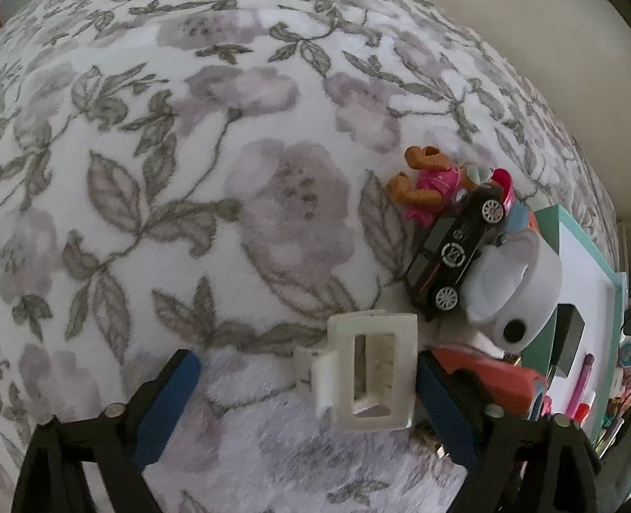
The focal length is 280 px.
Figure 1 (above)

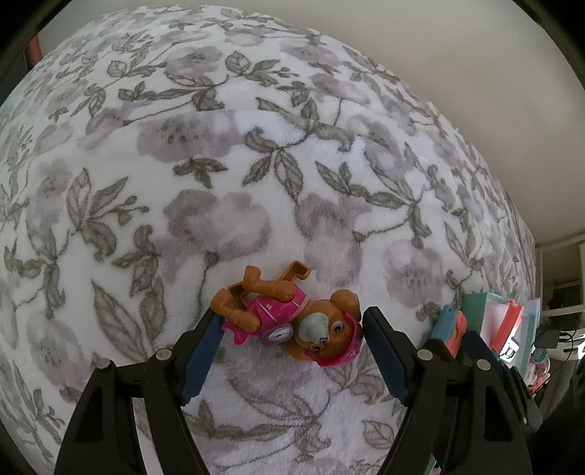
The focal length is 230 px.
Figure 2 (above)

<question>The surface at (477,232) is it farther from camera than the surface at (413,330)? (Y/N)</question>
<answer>Y</answer>
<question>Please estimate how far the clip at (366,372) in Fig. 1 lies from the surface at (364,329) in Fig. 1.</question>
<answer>The distance separating the clip at (366,372) in Fig. 1 and the surface at (364,329) in Fig. 1 is roughly 2.3 centimeters.</answer>
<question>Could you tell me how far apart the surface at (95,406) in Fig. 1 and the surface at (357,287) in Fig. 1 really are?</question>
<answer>Between the surface at (95,406) in Fig. 1 and the surface at (357,287) in Fig. 1, the distance is 14.7 centimeters.</answer>
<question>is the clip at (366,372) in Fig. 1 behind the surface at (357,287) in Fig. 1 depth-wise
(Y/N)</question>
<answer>N</answer>
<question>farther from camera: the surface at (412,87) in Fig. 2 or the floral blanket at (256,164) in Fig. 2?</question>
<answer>Of the surface at (412,87) in Fig. 2 and the floral blanket at (256,164) in Fig. 2, the one with the larger depth is the surface at (412,87) in Fig. 2.</answer>
